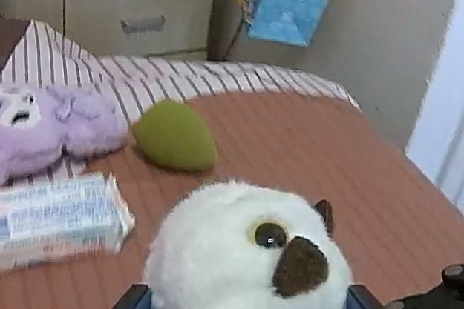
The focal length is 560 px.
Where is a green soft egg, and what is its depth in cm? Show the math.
Location: (175, 143)
Edge pixels: (144, 110), (207, 172)
Size in pixels = √((207 - 144)² + (172 - 110)²) = 88 px
Actual size ≈ 5.4 cm
Distance from the camera = focal length · actual size / size in pixels = 560 · 5.4 / 88 = 34.4 cm
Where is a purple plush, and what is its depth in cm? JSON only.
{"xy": [38, 132], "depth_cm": 29.8}
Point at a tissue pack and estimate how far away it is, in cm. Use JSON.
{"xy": [49, 224], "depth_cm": 25.5}
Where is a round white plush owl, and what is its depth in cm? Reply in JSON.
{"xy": [238, 306], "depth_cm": 13.4}
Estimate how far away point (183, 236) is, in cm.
14.5
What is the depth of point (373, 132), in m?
0.426
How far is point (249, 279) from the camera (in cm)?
13.7
